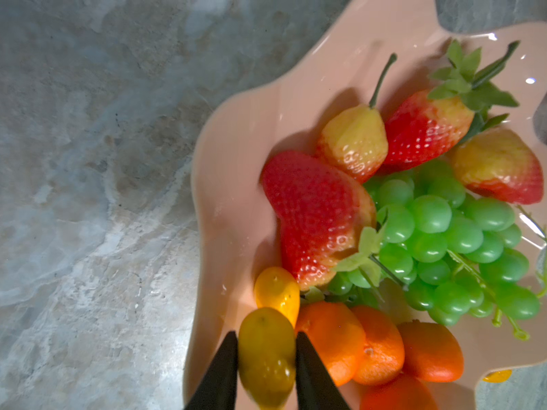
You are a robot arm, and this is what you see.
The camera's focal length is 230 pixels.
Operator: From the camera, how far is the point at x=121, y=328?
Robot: Around 13.6 centimeters.
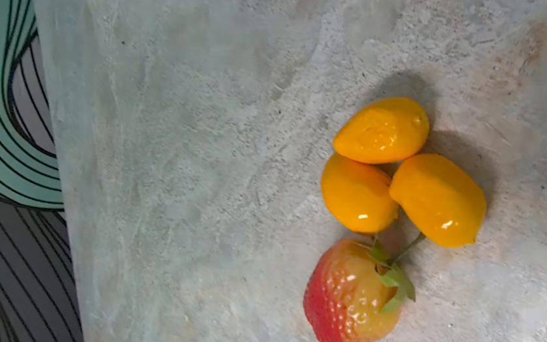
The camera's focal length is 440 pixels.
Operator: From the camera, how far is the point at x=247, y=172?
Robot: Around 26.1 centimeters.
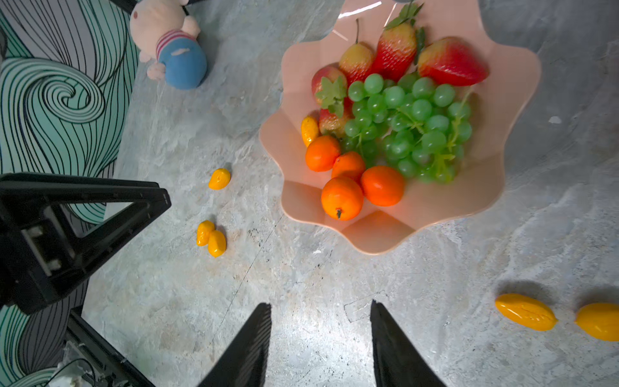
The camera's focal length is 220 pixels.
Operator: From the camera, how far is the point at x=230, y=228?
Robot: Around 35.4 centimeters.
